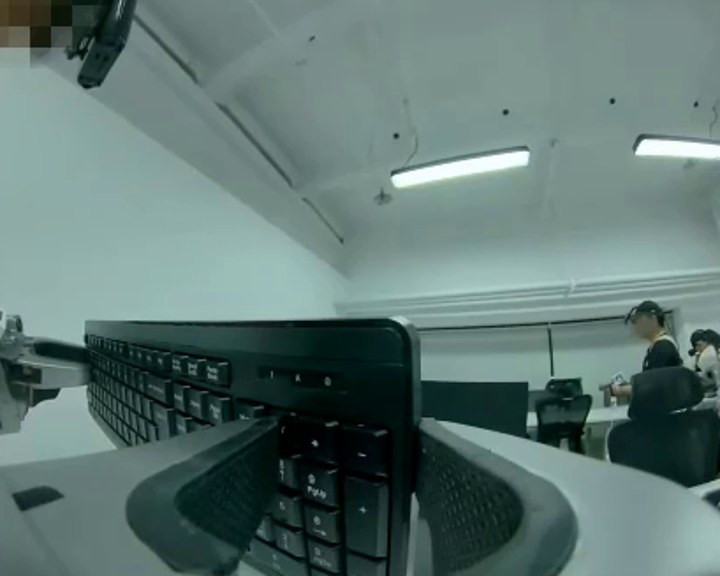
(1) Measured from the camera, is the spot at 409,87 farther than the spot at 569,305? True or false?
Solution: false
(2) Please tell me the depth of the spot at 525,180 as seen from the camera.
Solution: Roughly 262 cm.
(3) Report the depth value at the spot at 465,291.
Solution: Looks like 278 cm.
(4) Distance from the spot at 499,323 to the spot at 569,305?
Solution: About 86 cm apart.
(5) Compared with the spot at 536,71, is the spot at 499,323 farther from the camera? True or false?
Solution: true
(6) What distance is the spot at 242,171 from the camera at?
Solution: About 236 cm from the camera.
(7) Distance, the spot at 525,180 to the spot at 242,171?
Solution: Around 304 cm, point to point.
